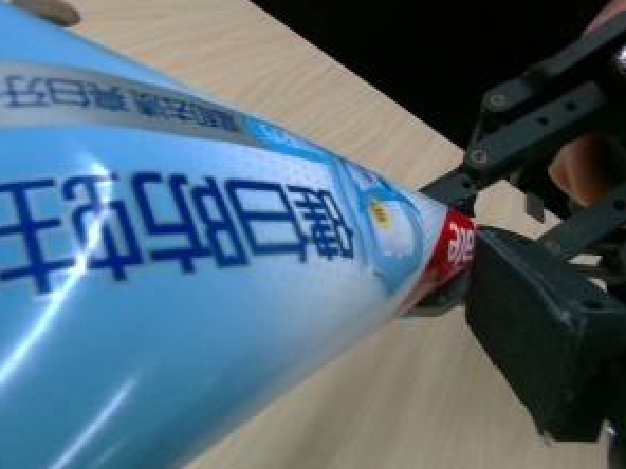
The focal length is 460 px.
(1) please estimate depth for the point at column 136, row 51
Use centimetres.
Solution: Approx. 37 cm.
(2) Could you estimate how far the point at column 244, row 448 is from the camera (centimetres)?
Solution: Approx. 20 cm.
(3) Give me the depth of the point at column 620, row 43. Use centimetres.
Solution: Approx. 15 cm.
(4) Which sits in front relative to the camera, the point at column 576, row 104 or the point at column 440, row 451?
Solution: The point at column 576, row 104.
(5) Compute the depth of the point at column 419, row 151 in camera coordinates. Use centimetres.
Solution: Approx. 47 cm.
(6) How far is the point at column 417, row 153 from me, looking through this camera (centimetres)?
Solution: Approx. 46 cm.
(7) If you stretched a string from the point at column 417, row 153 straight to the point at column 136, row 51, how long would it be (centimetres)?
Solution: Approx. 28 cm.
